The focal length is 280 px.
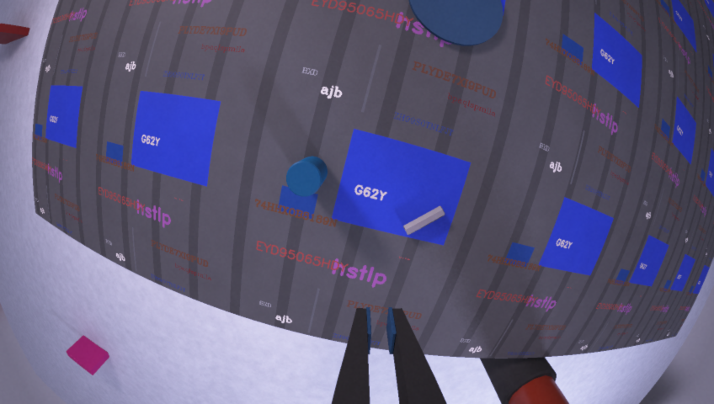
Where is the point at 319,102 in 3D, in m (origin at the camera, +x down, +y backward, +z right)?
(-0.077, -0.205, -0.029)

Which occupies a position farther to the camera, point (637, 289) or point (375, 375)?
point (375, 375)

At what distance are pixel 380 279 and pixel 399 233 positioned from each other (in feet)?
0.154

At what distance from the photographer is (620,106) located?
0.644 ft

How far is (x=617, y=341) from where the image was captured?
28.4cm

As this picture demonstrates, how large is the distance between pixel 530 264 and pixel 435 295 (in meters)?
0.106

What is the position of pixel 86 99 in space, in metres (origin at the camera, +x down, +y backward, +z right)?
(-0.118, -0.195, -0.313)

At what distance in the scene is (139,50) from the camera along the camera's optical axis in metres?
0.187

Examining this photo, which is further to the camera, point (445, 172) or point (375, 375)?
point (375, 375)

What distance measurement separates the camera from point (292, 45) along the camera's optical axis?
7.59 inches

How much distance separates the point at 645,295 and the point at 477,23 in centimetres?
49.5

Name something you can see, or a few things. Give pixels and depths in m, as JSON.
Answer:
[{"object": "coaster", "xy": [460, 19], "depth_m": 0.182}, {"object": "cylinder", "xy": [306, 176], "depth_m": 0.180}]

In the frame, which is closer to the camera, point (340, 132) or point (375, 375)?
point (340, 132)

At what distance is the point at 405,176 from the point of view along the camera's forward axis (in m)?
0.219

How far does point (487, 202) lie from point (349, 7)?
0.659 feet

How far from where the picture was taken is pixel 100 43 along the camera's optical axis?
0.179 meters

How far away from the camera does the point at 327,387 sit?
1116 millimetres

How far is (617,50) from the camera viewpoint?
180 mm
